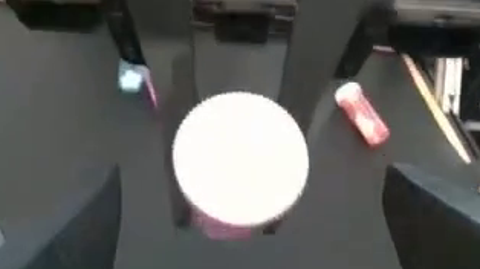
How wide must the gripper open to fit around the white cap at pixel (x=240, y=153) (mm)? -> 27
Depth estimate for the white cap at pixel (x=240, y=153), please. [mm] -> 98
